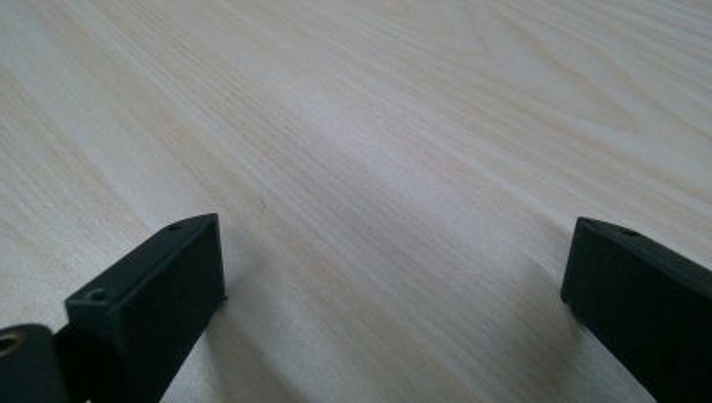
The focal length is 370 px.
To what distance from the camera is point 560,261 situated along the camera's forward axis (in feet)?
0.323

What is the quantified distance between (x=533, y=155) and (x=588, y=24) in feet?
0.244

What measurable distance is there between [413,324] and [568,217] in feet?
0.182

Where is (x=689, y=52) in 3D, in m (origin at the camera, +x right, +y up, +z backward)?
(0.126, 0.056, -0.138)

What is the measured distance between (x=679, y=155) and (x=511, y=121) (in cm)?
5.3

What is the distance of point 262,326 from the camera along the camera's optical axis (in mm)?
91

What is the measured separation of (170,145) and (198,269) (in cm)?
6.0

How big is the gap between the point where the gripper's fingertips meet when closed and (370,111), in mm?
39

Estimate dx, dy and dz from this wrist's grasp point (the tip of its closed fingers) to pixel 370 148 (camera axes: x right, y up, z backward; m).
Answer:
(-0.004, 0.023, -0.004)

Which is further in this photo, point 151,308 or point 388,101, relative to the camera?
point 388,101

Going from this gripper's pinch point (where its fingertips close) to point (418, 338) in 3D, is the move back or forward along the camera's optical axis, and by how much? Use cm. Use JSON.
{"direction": "back", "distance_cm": 2.3}

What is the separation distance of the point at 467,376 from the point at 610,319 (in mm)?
34

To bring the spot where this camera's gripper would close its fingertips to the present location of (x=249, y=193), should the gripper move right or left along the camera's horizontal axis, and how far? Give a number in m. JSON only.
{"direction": "left", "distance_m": 0.040}

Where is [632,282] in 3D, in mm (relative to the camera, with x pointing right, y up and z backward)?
(46, -14, -61)

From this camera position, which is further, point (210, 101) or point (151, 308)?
point (210, 101)

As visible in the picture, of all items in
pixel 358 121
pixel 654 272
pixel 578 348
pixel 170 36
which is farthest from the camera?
pixel 170 36

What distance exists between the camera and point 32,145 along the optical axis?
0.385 feet

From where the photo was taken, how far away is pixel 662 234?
10.2 centimetres

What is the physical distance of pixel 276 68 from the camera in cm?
13.3

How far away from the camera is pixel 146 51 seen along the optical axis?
138 millimetres

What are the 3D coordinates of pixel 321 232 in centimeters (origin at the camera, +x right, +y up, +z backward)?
(-1.0, -0.9, -10.3)

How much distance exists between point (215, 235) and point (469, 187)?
0.072 metres

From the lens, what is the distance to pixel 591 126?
0.121m

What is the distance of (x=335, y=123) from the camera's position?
121mm

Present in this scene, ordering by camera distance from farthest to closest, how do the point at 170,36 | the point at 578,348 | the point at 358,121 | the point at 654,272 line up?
the point at 170,36 → the point at 358,121 → the point at 578,348 → the point at 654,272

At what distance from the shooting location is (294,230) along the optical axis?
103 mm

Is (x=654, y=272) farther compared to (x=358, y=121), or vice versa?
(x=358, y=121)
